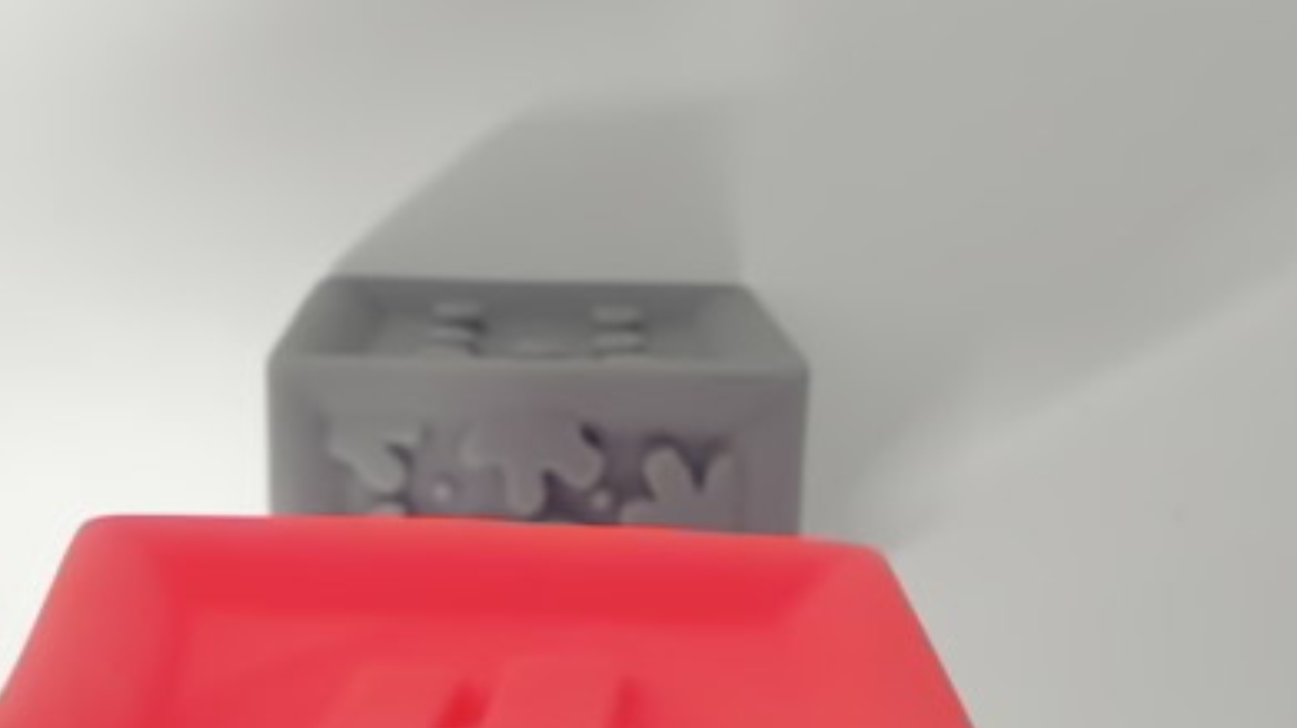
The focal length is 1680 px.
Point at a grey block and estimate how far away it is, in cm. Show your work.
Position in the image: (430, 397)
Endpoints: (269, 390), (804, 411)
Size in the image = √((804 - 269)² + (411 - 390)²) = 535 px
Physical size ≈ 5.4 cm
Distance from the camera = focal length · physical size / size in the image = 1680 · 5.4 / 535 = 17.0 cm
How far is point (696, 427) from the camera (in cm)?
17.1
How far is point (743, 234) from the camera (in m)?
0.215
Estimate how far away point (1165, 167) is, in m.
0.211
